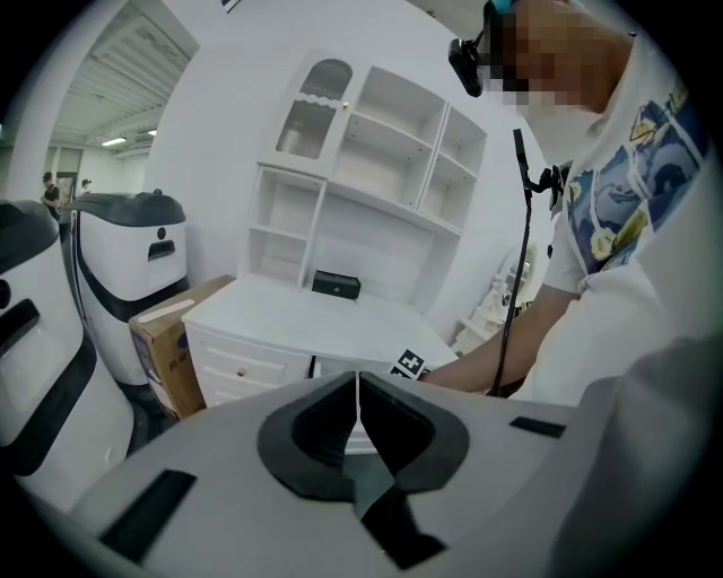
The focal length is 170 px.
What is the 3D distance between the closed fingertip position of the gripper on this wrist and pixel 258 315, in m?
0.50

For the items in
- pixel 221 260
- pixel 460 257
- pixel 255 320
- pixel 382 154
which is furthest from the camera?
pixel 460 257

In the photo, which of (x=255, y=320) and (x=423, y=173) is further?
(x=423, y=173)

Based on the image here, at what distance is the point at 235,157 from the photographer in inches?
25.65

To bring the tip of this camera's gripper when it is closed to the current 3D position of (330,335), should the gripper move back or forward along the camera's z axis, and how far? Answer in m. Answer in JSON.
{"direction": "forward", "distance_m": 0.408}

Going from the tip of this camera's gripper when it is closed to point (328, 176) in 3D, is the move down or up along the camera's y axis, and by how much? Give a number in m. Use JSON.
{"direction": "up", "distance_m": 0.475}

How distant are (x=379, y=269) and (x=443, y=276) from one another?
35.4 cm

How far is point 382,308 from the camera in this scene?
86.5cm

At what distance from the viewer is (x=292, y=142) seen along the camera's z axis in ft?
1.80

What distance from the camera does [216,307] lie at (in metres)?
0.44

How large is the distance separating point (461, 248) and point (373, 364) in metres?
0.91

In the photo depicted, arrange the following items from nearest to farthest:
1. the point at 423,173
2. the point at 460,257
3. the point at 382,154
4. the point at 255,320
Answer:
the point at 255,320 → the point at 423,173 → the point at 382,154 → the point at 460,257

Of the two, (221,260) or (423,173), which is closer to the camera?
(423,173)

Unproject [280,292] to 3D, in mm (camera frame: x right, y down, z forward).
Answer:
(-327, 21, 675)

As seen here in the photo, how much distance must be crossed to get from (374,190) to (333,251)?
38.8 centimetres

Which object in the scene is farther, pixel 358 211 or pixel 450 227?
pixel 358 211

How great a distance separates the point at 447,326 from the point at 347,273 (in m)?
0.87

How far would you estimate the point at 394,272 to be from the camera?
3.249ft

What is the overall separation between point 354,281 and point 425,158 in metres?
0.69

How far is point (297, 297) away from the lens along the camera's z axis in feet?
2.27

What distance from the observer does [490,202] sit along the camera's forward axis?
0.89 metres

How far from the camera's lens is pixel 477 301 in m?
1.17

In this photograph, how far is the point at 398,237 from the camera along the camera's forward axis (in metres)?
0.92

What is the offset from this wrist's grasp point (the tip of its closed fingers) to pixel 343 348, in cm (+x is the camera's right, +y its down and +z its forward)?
(-5.2, 12.4, 37.2)

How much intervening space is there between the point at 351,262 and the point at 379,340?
0.49m

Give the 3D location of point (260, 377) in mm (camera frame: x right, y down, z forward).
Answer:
(-295, 269, 434)

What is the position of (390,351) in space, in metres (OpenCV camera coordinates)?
(0.102, 0.210, 0.535)
